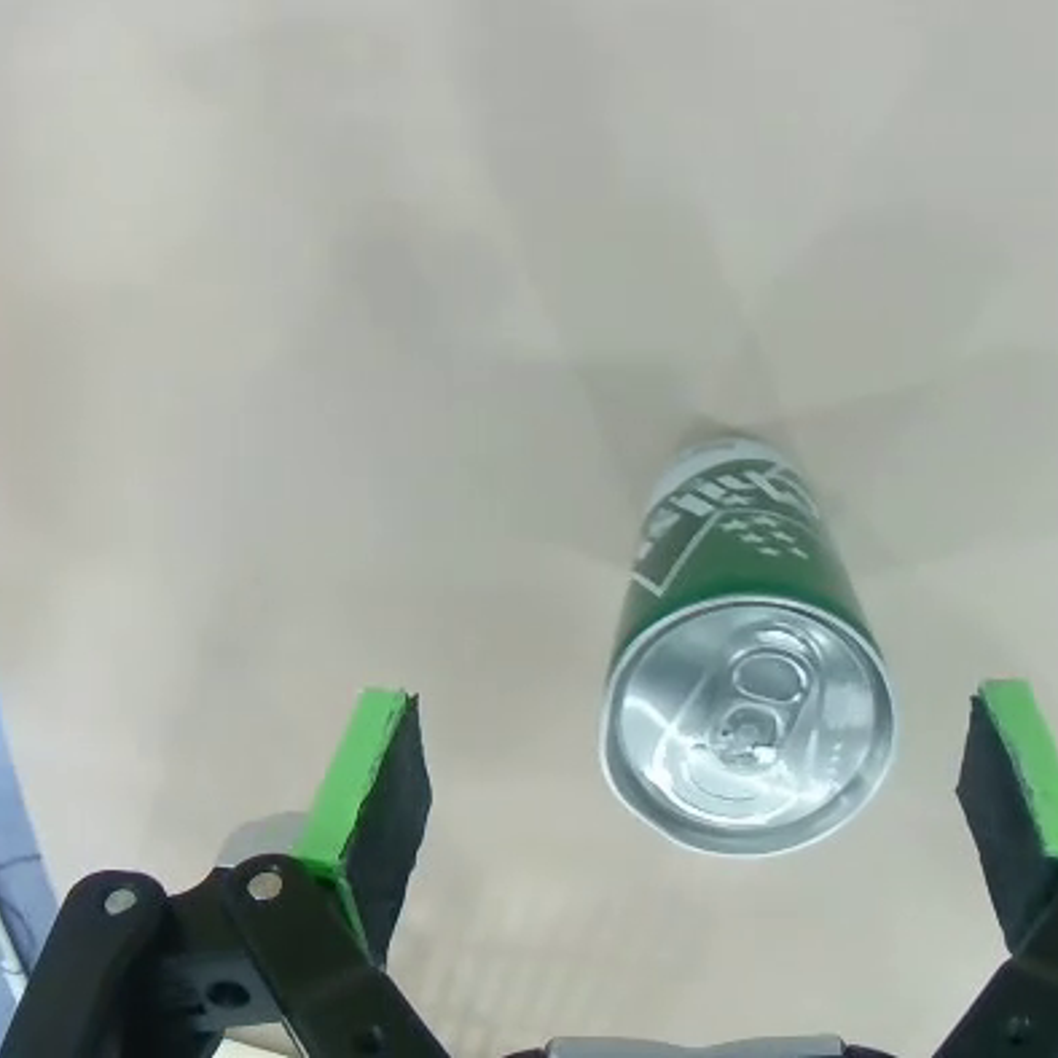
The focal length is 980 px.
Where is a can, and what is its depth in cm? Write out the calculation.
Pixel: (747, 707)
Edges: (616, 647), (874, 647)
Span in the image = 874 − 616 = 258 px
Actual span ≈ 4.4 cm
Distance = focal length × actual span ÷ span in the image = 980 × 4.4 ÷ 258 = 16.7 cm
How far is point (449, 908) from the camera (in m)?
0.333
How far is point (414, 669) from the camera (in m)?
0.313
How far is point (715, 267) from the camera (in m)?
0.276
